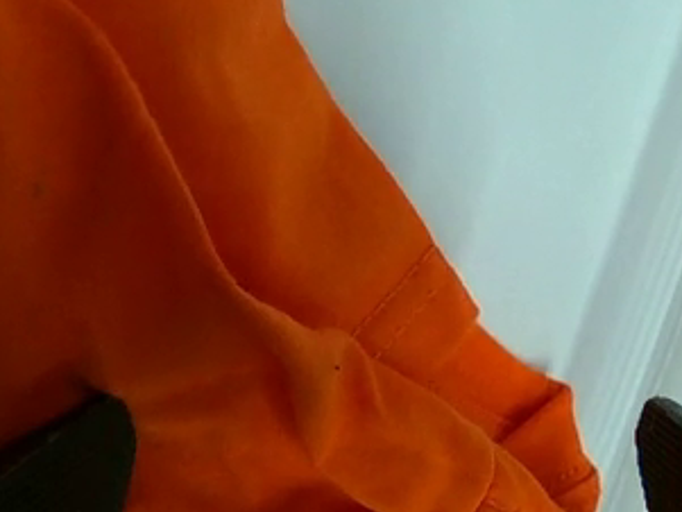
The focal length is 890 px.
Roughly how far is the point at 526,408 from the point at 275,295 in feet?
0.282

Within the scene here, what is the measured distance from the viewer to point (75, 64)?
4.90 inches

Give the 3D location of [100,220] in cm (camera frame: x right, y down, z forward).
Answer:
(-3.5, -0.5, 13.1)

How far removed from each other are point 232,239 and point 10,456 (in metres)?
0.049

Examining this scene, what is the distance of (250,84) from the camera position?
140 millimetres

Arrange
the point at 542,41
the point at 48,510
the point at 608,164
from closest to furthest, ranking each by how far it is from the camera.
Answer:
the point at 48,510 → the point at 542,41 → the point at 608,164

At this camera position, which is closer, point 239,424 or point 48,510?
point 48,510

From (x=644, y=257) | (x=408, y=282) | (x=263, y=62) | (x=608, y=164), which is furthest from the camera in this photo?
(x=644, y=257)

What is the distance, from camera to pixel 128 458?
0.476 feet

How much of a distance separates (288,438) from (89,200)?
53 mm

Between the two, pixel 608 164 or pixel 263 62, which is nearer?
pixel 263 62

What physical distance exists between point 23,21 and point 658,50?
0.156 m

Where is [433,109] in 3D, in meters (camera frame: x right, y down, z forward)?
(0.019, -0.029, 0.179)

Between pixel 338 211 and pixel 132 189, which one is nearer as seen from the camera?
pixel 132 189

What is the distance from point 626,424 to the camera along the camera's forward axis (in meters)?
0.258

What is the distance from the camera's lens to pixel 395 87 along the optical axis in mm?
172

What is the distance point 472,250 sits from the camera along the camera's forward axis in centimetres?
19.7

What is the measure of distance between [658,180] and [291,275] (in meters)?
0.125

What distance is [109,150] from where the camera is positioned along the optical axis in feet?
0.425

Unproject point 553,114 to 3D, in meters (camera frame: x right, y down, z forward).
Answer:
(0.049, -0.032, 0.201)

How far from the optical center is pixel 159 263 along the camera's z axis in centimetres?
13.5

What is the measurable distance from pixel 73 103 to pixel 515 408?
0.415 ft

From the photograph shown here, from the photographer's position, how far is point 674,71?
224mm
